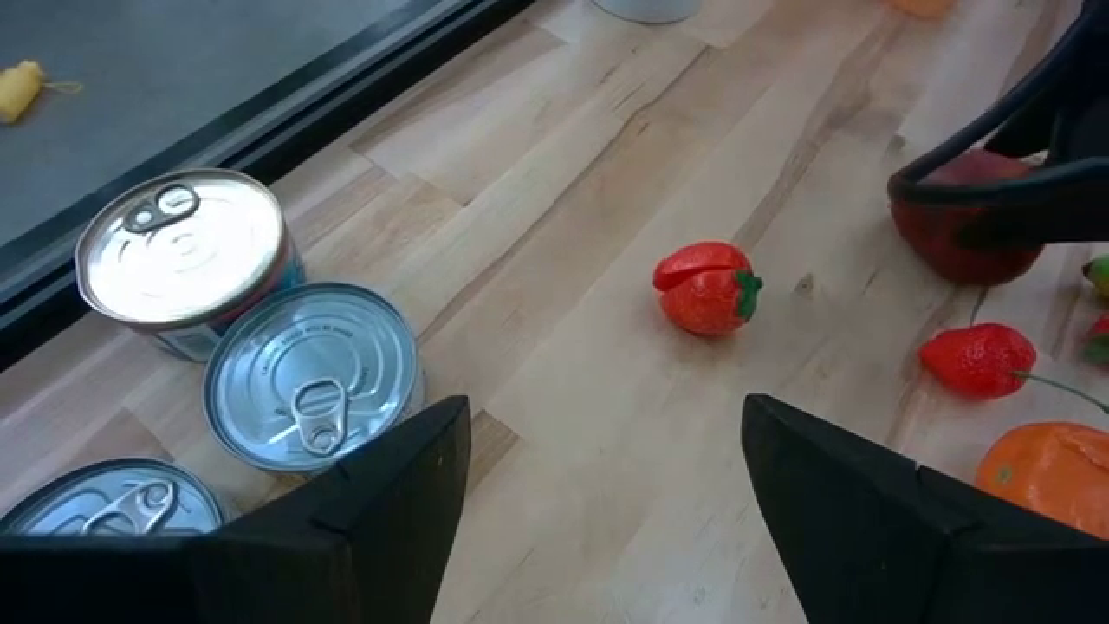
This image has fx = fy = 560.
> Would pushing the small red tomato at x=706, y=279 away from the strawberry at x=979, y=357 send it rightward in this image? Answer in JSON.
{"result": "no"}
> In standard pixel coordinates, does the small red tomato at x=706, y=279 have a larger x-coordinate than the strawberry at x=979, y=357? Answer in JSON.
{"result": "no"}
